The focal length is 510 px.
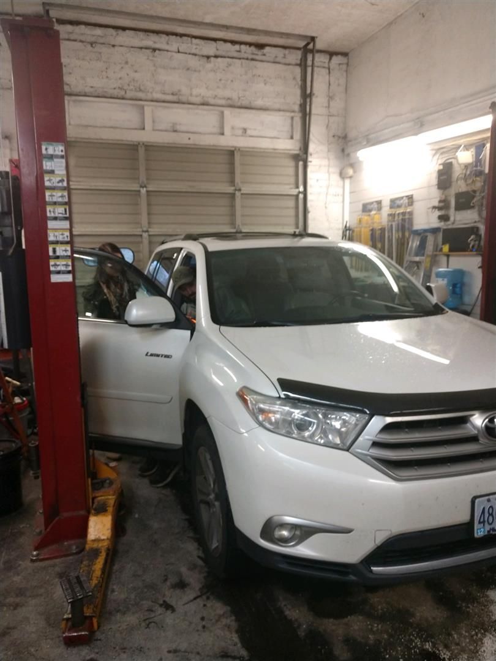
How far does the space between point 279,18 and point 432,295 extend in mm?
5713

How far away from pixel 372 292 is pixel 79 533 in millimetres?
2211

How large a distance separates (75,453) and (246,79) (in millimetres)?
7139

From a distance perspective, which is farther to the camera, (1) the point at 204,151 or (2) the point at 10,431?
(1) the point at 204,151

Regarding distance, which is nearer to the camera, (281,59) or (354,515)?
(354,515)

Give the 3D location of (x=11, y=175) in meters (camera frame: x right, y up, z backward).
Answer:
(-1.24, 0.81, -2.68)

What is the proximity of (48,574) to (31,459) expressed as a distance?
136 centimetres

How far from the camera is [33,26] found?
229 centimetres

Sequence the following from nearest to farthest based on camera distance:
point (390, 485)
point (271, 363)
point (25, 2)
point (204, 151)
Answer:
point (390, 485) < point (271, 363) < point (25, 2) < point (204, 151)

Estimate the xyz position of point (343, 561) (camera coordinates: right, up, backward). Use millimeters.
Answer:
(339, -819, -1814)

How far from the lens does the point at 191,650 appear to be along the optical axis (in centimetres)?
202

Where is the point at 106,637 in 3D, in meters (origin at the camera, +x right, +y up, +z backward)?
(-0.58, -1.26, -2.10)

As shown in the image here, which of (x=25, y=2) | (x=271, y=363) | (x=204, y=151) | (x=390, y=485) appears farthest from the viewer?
(x=204, y=151)

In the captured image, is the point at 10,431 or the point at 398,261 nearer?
the point at 10,431

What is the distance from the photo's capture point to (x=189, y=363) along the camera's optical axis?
8.63 feet

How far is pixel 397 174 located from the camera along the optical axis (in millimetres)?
7441

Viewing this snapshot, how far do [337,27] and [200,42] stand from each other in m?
2.06

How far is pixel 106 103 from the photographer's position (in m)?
7.44

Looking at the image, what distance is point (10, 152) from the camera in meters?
7.21

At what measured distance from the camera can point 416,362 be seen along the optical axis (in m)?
2.14

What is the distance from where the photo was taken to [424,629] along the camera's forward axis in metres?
2.12

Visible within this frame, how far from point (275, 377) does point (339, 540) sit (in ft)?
2.05

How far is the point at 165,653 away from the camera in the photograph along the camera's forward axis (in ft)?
6.57
